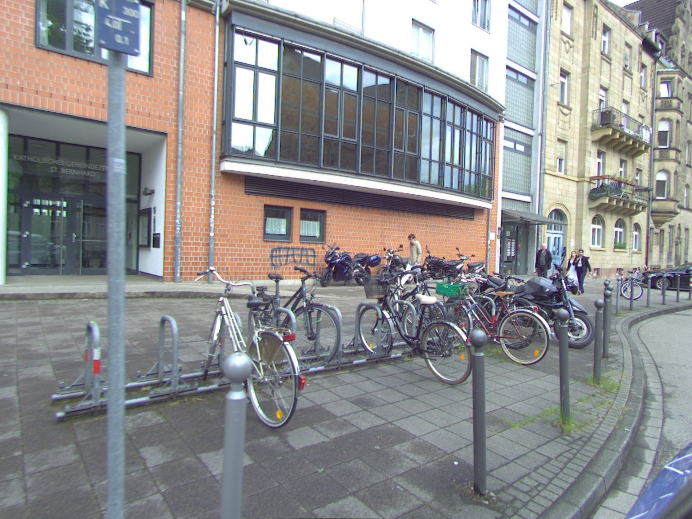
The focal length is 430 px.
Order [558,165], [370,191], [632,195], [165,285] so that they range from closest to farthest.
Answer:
[165,285], [370,191], [558,165], [632,195]

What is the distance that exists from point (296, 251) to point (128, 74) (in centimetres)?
1157

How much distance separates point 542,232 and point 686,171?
2370cm

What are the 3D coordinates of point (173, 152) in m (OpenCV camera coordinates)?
(-4.36, -2.62, 10.69)

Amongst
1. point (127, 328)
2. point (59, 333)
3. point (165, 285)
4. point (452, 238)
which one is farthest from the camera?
point (452, 238)

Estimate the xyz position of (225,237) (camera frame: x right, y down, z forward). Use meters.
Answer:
(-3.32, -0.59, 11.66)

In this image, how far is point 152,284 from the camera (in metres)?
10.2

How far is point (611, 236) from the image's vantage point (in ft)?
86.7

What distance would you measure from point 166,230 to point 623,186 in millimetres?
25336

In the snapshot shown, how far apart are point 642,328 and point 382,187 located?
7.80m

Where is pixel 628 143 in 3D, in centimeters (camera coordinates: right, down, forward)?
(1727, -682, 2676)

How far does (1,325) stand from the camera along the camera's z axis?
237 inches

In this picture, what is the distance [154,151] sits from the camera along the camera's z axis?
11538 millimetres

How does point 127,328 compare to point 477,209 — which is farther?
point 477,209

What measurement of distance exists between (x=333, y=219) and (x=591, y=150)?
18.1m

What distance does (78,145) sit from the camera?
11768 millimetres

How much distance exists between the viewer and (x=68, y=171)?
11.5 metres

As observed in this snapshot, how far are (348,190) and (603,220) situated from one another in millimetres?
19550

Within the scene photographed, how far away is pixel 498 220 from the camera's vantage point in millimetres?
19747

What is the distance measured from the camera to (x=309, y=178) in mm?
12427

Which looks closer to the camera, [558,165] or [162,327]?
[162,327]

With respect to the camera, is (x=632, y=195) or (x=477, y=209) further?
(x=632, y=195)

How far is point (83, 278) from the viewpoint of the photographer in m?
11.0
